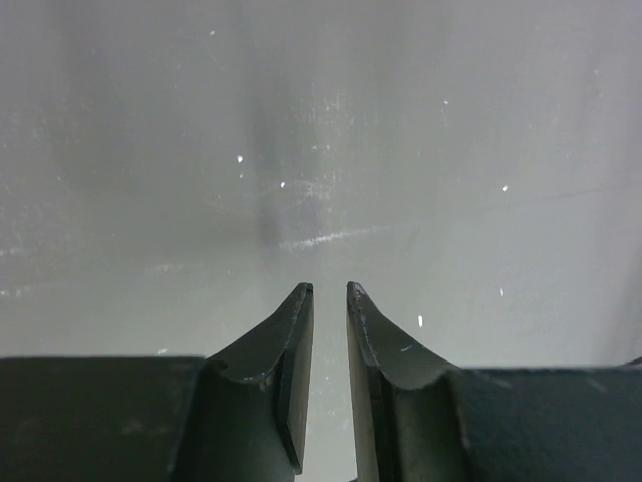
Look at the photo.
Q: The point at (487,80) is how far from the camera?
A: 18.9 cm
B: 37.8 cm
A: A
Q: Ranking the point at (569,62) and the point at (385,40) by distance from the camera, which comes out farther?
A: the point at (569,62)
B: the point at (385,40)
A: A
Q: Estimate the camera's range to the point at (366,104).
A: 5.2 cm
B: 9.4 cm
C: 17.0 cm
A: C
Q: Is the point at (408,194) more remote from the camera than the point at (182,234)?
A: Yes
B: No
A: A
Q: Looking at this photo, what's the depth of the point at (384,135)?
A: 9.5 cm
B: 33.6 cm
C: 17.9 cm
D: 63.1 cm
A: C
